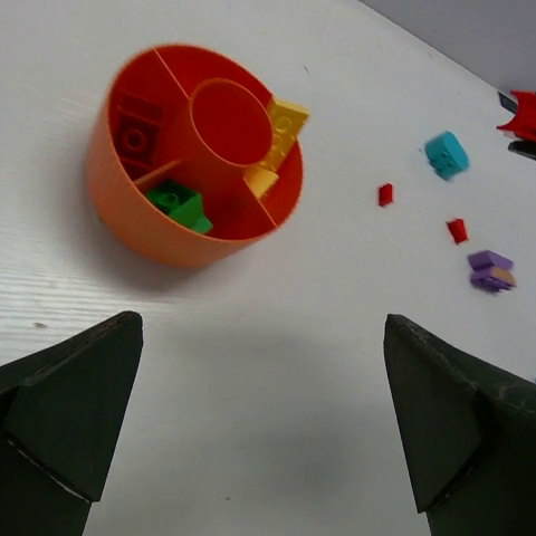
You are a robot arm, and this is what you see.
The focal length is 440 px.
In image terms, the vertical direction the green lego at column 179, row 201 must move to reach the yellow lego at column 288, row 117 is up.
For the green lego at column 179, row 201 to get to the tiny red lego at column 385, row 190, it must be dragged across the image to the right.
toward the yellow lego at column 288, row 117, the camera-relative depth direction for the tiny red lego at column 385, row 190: closer
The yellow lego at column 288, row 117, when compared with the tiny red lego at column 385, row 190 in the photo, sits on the left.
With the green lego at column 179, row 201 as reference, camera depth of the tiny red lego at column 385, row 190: farther.
